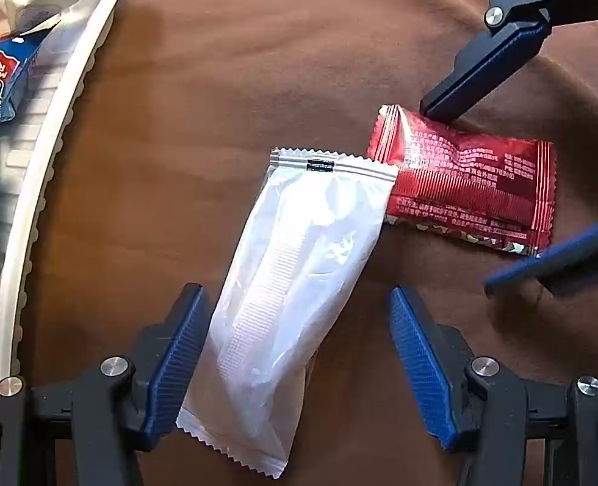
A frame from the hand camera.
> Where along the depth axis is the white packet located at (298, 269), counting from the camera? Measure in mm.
Approximately 107 millimetres
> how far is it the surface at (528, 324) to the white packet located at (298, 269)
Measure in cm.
Approximately 8.7 centimetres
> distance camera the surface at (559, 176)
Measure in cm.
Approximately 13.0 centimetres
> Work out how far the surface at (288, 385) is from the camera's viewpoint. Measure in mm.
Approximately 106 millimetres
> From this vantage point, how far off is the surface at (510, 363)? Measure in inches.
Approximately 4.5 inches
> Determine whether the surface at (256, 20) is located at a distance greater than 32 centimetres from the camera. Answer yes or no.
No
